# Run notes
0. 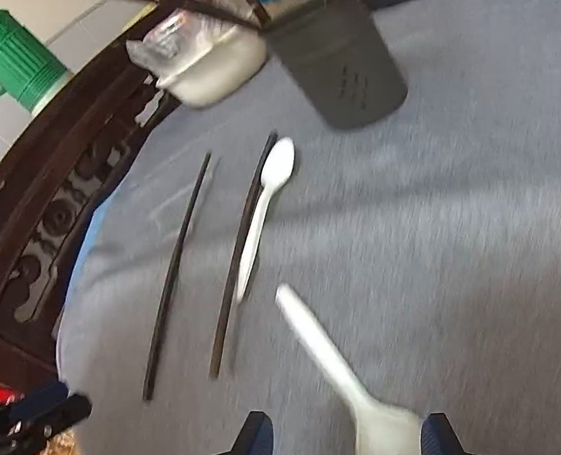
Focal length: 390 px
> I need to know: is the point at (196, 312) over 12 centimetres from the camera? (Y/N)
Y.
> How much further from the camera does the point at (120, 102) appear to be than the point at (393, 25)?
26.9 centimetres.
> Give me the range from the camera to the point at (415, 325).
15.7 centimetres.
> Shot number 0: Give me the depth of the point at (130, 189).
54.2 centimetres.
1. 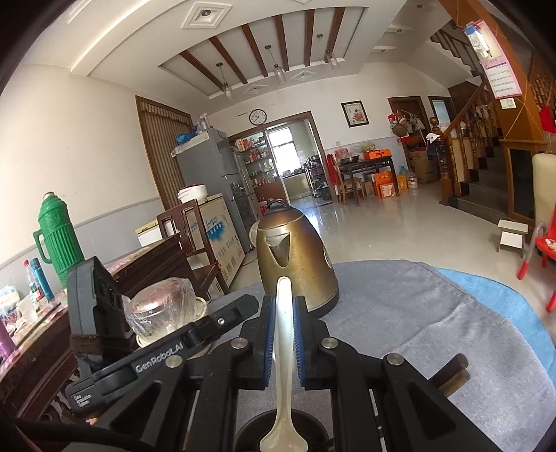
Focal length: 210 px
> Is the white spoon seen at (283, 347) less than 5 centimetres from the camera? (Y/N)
N.
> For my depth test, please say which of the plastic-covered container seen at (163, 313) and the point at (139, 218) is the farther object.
The point at (139, 218).
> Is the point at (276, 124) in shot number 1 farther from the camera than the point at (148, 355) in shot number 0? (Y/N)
Y.
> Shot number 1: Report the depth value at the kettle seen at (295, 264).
37.0 centimetres.
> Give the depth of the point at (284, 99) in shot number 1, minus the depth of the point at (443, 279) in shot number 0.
334.9 centimetres.
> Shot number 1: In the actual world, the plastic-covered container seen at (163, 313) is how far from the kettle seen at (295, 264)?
25.3 centimetres.
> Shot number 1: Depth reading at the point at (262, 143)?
397.2 centimetres.
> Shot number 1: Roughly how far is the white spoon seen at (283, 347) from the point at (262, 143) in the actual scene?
441.5 centimetres.
